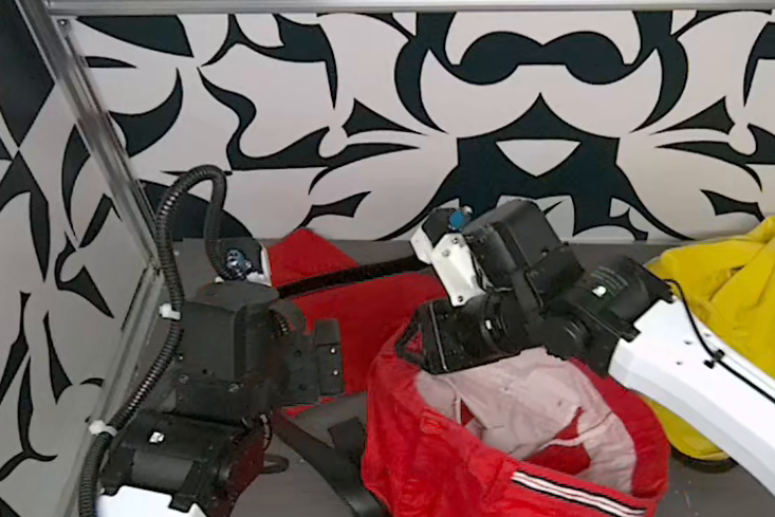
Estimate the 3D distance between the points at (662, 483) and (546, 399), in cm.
20.4
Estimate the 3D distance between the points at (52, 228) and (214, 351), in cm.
59.9
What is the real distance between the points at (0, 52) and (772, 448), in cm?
89.3
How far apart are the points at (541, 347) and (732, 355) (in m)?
0.144
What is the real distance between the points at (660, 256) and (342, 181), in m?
0.473
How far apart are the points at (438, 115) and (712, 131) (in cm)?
38.1
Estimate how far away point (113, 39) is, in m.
0.998
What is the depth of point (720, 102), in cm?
108.8
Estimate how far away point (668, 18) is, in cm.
99.2
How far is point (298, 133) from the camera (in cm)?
112.5
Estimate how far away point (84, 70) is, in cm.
101.8
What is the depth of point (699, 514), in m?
0.953
